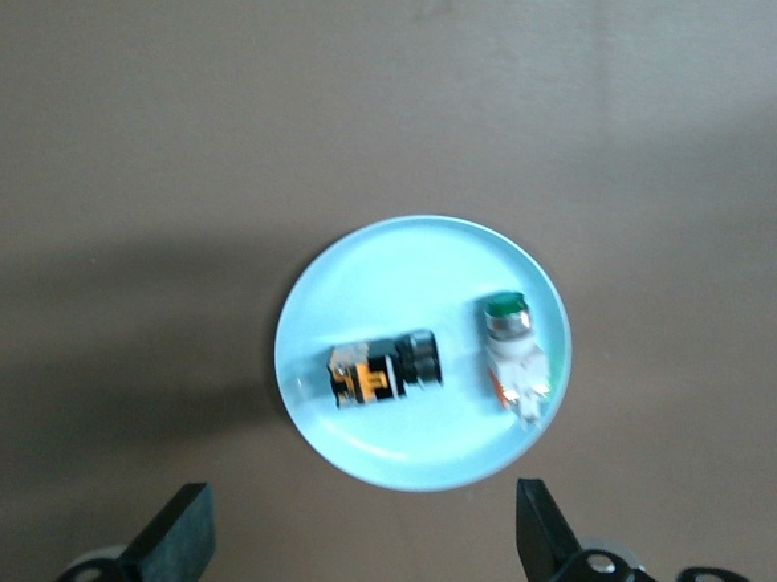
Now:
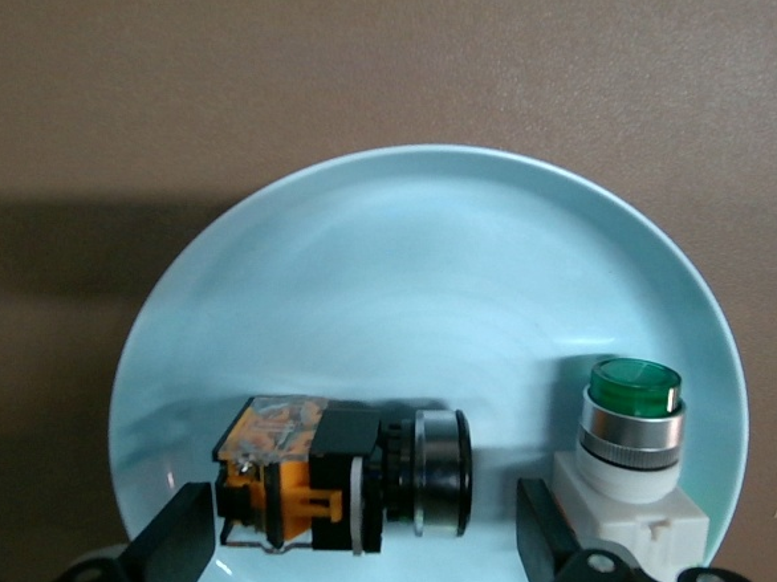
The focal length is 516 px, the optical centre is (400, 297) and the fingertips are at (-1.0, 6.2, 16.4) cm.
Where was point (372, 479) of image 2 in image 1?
[396, 366]
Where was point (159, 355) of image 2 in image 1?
[290, 334]
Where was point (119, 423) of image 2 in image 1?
[279, 367]
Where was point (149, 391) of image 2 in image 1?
[288, 351]
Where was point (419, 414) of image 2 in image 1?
[412, 336]
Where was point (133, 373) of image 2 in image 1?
[281, 343]
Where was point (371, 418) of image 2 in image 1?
[391, 341]
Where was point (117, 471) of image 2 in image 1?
[282, 388]
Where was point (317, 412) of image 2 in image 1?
[366, 345]
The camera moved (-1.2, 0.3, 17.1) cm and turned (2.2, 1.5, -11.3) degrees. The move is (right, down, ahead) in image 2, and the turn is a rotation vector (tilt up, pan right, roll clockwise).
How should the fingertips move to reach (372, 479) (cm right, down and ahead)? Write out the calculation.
In image 1: (396, 366)
Lens distortion: small
With the camera's turn undone = (396, 366) rotated by (-2.2, -1.5, 11.3) degrees = (367, 383)
Disparity in y = 383 - 479 = -96 px
Pixels from centre = 383 - 297 = 86 px
Depth = (focal length * move down - pixels from centre * move ahead) / disparity = (516 * 0.3 - 86 * 17.1) / (-96) = (154.8 - 1470.6) / (-96) = -1315.8 / (-96) = 13.7 cm
Right of the camera = (x - centre x) * depth / focal length = (372 - 400) * 13.7 / 516 = -0.7 cm
Down from the camera = (y - centre y) * depth / focal length = (479 - 297) * 13.7 / 516 = 4.8 cm
From the fingertips = (right, down, depth) - fingertips = (-0.7, 4.8, 13.7) - (-1.0, 6.2, 16.4) = (0.3, -1.4, -2.7) cm
Between the fingers? maybe
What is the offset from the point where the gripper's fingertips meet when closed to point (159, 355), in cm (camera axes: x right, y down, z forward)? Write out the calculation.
In image 1: (290, 334)
Lens distortion: small
With the camera's turn undone = (290, 334) rotated by (-2.2, -1.5, 11.3) degrees = (268, 330)
Disparity in x = 268 - 159 = 109 px
Pixels from centre = 268 - 400 = -132 px
Depth = (focal length * move right - pixels from centre * move ahead) / disparity = (516 * (-1.2) - (-132) * 17.1) / 109 = (-619.2 - (-2257.2)) / 109 = 1638 / 109 = 15.0 cm
Right of the camera = (x - centre x) * depth / focal length = (159 - 400) * 15.0 / 516 = -7.0 cm
Down from the camera = (y - centre y) * depth / focal length = (355 - 297) * 15.0 / 516 = 1.7 cm
From the fingertips = (right, down, depth) - fingertips = (-7.0, 1.7, 15.0) - (-1.0, 6.2, 16.4) = (-6.0, -4.5, -1.4) cm
Between the fingers? no
